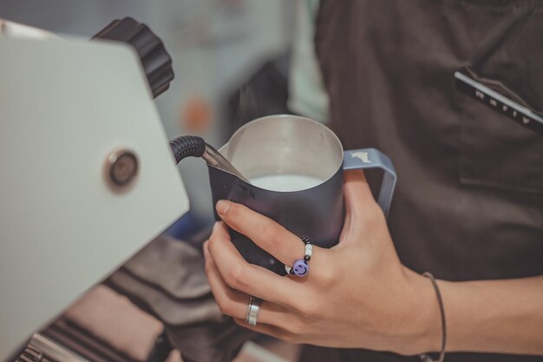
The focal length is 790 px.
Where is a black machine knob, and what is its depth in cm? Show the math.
Pixel: (143, 49)
Endpoints: (115, 20), (170, 81)
Span in the image = sqrt((170 - 115)^2 + (81 - 20)^2) = 82 px
Actual span ≈ 5.5 cm
Depth = focal length * actual span / span in the image = 790 * 5.5 / 82 = 53.0 cm
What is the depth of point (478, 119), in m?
0.718
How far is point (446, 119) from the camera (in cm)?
74.1
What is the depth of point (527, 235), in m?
0.715
